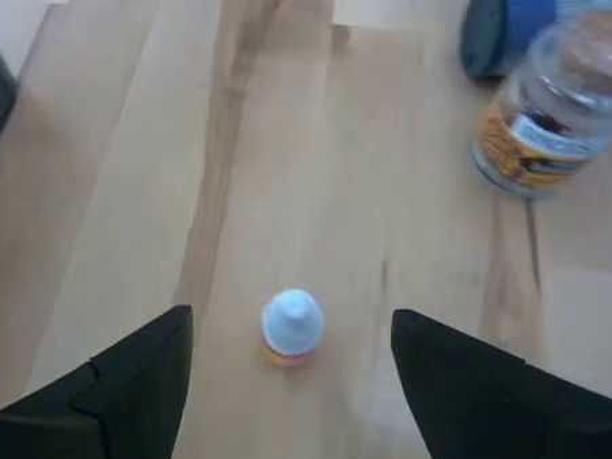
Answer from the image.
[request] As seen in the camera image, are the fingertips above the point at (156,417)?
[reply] yes
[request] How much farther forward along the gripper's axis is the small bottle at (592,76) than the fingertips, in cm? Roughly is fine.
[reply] 4
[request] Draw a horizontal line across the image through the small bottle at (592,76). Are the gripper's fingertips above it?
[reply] no
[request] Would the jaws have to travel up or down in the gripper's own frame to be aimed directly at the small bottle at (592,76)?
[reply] up
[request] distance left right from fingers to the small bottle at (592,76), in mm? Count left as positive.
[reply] -88
